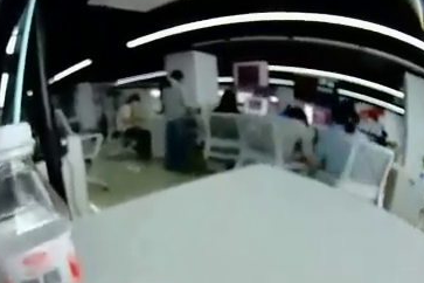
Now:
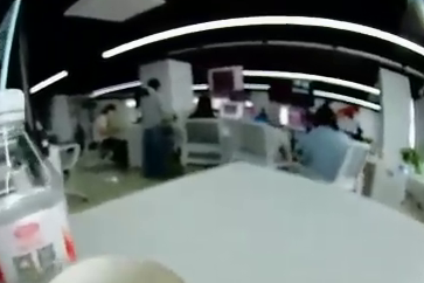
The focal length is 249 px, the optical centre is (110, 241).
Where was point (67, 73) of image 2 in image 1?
[90, 61]
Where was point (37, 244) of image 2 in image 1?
[44, 270]
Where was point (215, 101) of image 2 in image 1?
[240, 95]
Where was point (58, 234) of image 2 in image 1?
[64, 261]
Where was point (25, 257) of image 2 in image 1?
[32, 282]
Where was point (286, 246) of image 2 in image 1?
[295, 262]
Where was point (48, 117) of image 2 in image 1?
[72, 104]
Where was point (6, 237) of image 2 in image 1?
[16, 263]
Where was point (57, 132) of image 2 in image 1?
[81, 120]
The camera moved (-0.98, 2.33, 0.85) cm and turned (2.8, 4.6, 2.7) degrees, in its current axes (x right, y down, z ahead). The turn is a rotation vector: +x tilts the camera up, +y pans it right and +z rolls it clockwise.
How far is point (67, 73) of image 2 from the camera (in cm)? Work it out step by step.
In image 1: (90, 61)
Lens distortion: too large to triangulate
Depth by eye ≈ 410.2 cm
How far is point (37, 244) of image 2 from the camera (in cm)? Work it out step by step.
In image 1: (44, 270)
Lens distortion: small
Corrected for the turn = (44, 270) rotated by (-2.8, -4.6, -2.7) degrees = (23, 287)
Parallax in y = 287 - 244 = 43 px
Pixels from centre = 287 - 241 = 46 px
Depth = (focal length * move down - pixels from centre * move ahead) / parallax = (249 * 2.33 - 46 * 0.85) / 43 = (580.17 - 39.1) / 43 = 541.07 / 43 = 12.6 cm
